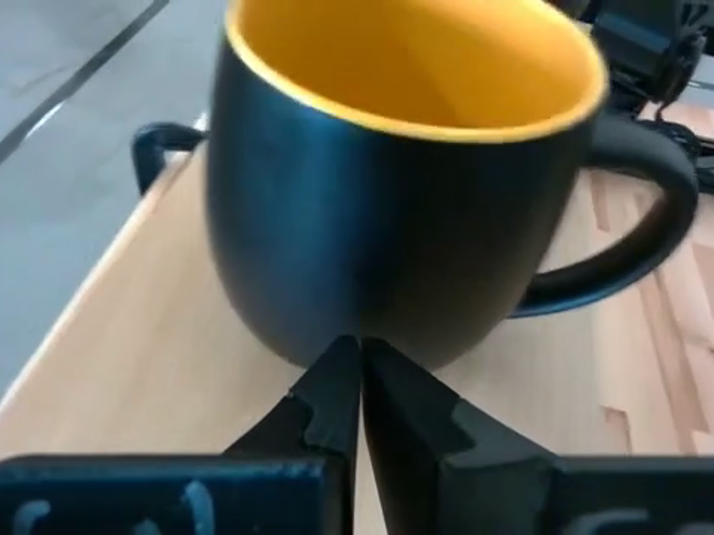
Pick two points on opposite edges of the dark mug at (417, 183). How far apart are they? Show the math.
True span ≈ 12.3 cm
Edge pixels: (207, 183), (695, 183)
Apparent span = 695 - 207 = 488 px
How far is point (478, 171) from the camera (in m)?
0.09
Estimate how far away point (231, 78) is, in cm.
10.1
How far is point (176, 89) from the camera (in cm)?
195.6
